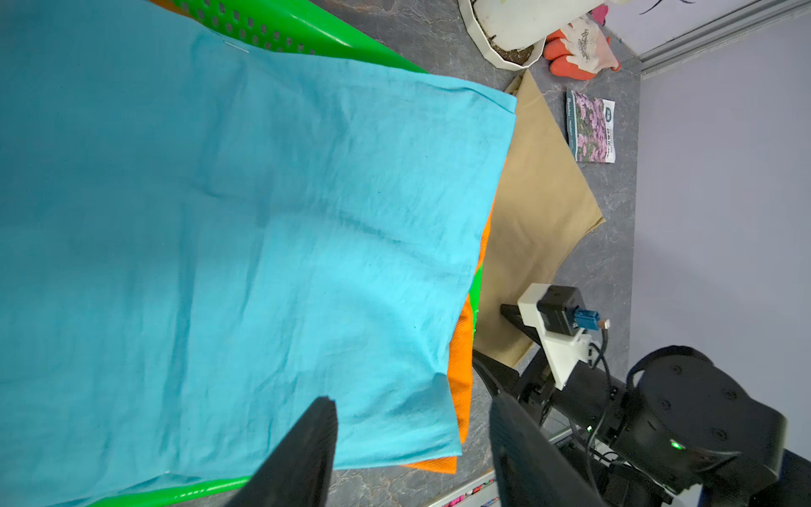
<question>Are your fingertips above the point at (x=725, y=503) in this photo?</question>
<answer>Yes</answer>
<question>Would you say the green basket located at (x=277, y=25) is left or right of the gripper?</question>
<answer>Left</answer>
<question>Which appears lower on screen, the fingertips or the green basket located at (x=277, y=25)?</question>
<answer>The fingertips</answer>
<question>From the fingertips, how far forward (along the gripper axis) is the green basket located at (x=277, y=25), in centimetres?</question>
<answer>15.2 cm</answer>
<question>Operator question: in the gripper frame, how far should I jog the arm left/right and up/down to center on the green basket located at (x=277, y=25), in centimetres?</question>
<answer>Left 7.9 cm; up 12.5 cm</answer>
